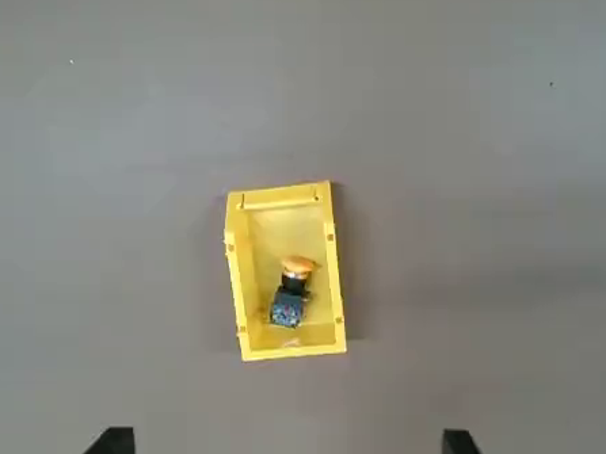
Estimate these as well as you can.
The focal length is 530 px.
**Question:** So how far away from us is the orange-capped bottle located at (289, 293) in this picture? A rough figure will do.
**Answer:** 59 cm or so.

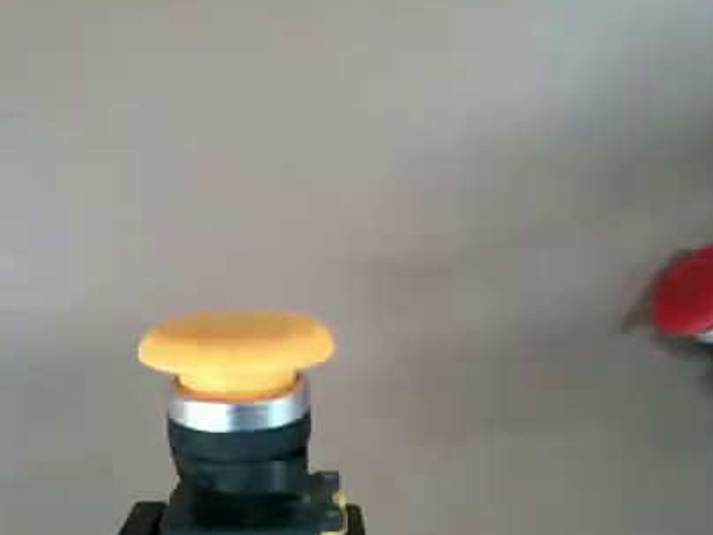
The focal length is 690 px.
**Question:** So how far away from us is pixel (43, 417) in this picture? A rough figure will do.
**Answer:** 26 cm or so.

